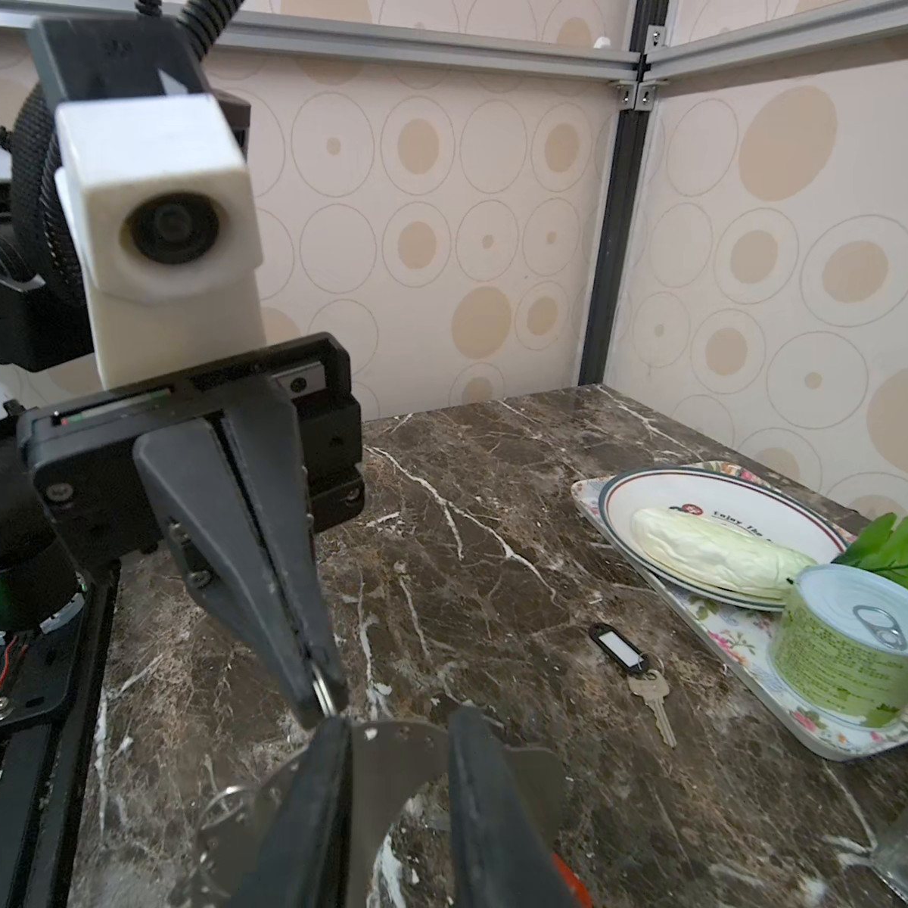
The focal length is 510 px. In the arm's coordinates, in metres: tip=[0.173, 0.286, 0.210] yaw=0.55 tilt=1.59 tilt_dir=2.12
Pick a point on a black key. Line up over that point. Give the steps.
Black key: pixel (617, 646)
Going straight down, the gripper lands at: (394, 739)
Offset right in the image ≈ 0.167 m
Offset up in the image ≈ 0.212 m
Image right, in the arm's axes = (cos(yaw), sin(yaw)) = (cos(0.55), sin(0.55)) = (0.853, 0.523)
Image up, in the arm's axes = (-sin(yaw), cos(yaw)) = (-0.523, 0.853)
Move = offset right × image right + offset up × image up = 0.167 × (0.853, 0.523) + 0.212 × (-0.523, 0.853) = (0.032, 0.268) m
Goal = tip + move = (0.173, 0.286) + (0.032, 0.268) = (0.205, 0.554) m
Length of the move = √(0.032² + 0.268²) = 0.270 m
Lined up before the move (within 0.02 m)? 0.270 ≥ 0.02, so no
